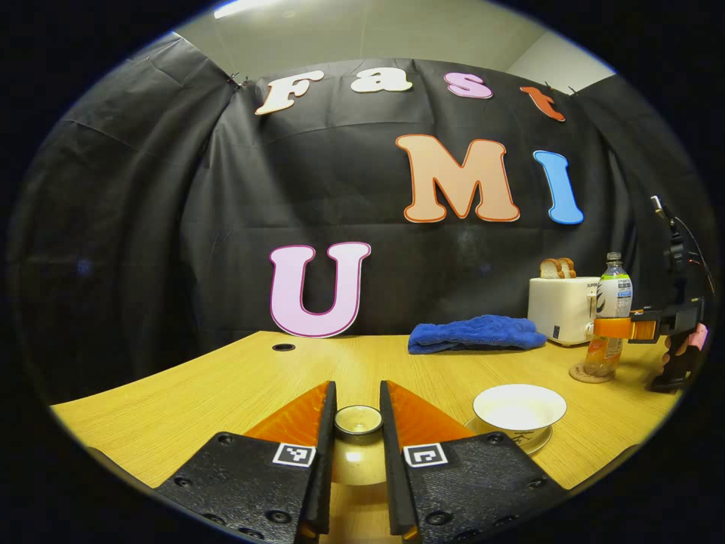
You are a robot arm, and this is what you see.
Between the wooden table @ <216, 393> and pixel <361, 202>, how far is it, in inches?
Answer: Straight line: 24.9in.
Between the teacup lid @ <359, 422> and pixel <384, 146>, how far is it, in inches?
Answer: Straight line: 31.2in.
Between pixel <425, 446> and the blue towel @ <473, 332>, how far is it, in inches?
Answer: Straight line: 18.1in.
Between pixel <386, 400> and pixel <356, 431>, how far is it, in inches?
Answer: Straight line: 1.3in.
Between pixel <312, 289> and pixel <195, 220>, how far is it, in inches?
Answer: Straight line: 15.9in.
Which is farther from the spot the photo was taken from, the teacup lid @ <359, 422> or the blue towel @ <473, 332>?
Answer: Looks like the blue towel.
